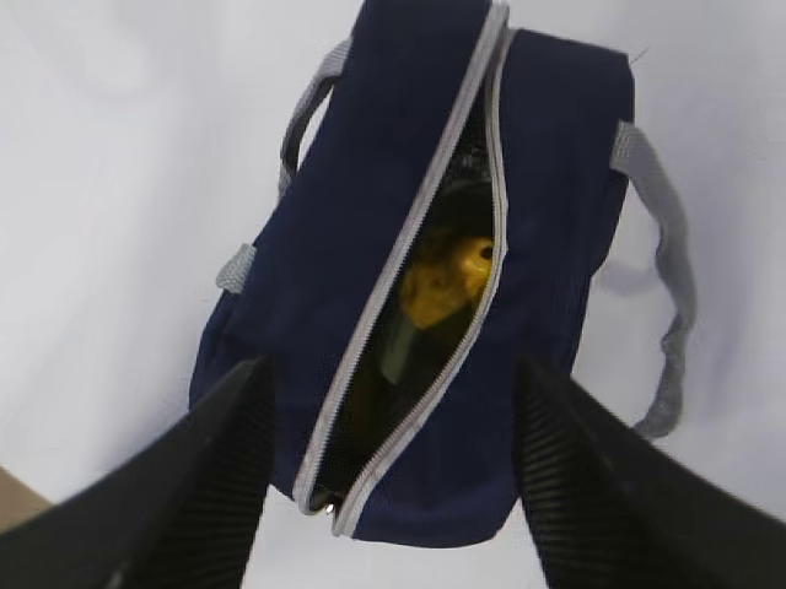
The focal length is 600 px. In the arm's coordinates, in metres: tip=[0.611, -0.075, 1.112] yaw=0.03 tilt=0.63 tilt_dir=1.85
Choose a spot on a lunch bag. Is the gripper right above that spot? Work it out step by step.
Lunch bag: pixel (539, 183)
Spot straight below the gripper: (436, 390)
Error right in the picture: about 0.042 m
Error up in the picture: about 0.080 m
Picture right, in the arm's axes = (cos(yaw), sin(yaw)) = (cos(0.03), sin(0.03)) = (1.000, 0.030)
Picture up, in the arm's axes = (-sin(yaw), cos(yaw)) = (-0.030, 1.000)
Move = error right * picture right + error up * picture up = 0.042 * (1.000, 0.030) + 0.080 * (-0.030, 1.000) = (0.040, 0.081) m
Goal = tip + move = (0.611, -0.075) + (0.040, 0.081) = (0.651, 0.006) m
Distance to move = sqrt(0.040^2 + 0.081^2) = 0.090 m
Lined up (within 0.02 m)? 0.090 >= 0.02, so no
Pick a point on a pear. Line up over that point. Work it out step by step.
Pear: pixel (442, 280)
Spot straight below the gripper: (436, 390)
Error right in the picture: about -0.001 m
Error up in the picture: about 0.054 m
Picture right, in the arm's axes = (cos(yaw), sin(yaw)) = (cos(0.03), sin(0.03)) = (1.000, 0.030)
Picture up, in the arm's axes = (-sin(yaw), cos(yaw)) = (-0.030, 1.000)
Move = error right * picture right + error up * picture up = -0.001 * (1.000, 0.030) + 0.054 * (-0.030, 1.000) = (-0.003, 0.054) m
Goal = tip + move = (0.611, -0.075) + (-0.003, 0.054) = (0.608, -0.021) m
Distance to move = sqrt((-0.003)^2 + 0.054^2) = 0.054 m
Lined up before the move (within 0.02 m)? 0.054 >= 0.02, so no
